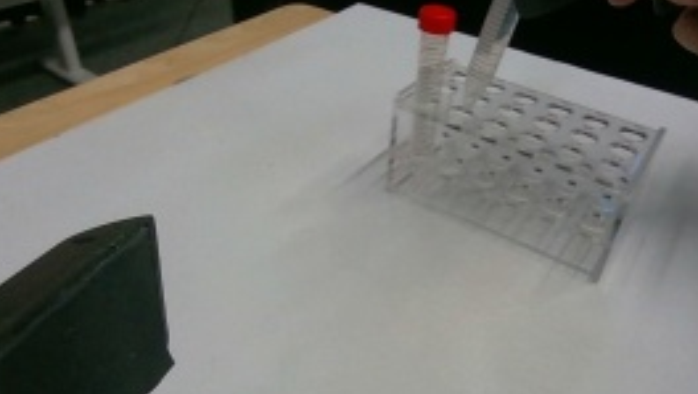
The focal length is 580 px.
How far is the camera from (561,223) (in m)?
0.346

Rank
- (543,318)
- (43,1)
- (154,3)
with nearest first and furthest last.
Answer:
(543,318)
(43,1)
(154,3)

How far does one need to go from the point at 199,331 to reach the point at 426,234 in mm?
153

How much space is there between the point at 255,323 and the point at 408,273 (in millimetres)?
94

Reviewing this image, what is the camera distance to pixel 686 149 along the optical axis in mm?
466

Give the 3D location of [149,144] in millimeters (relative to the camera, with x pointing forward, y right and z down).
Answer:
(445, -149, -39)

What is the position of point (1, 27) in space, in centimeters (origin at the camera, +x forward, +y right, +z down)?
(210.4, -120.5, -58.8)

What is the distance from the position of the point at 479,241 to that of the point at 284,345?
145mm

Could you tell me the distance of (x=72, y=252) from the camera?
0.078 m

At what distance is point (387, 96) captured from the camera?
1.715ft

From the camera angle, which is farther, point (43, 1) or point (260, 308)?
point (43, 1)

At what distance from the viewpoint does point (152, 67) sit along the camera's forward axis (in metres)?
0.595

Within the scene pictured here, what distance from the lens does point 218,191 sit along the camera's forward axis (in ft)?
1.318

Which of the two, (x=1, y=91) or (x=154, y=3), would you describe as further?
(x=154, y=3)

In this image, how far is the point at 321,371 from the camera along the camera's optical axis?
0.285 meters

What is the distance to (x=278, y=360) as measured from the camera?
0.949 feet

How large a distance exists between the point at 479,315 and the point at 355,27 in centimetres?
42.4

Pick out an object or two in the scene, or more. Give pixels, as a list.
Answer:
- clear rack (519, 165)
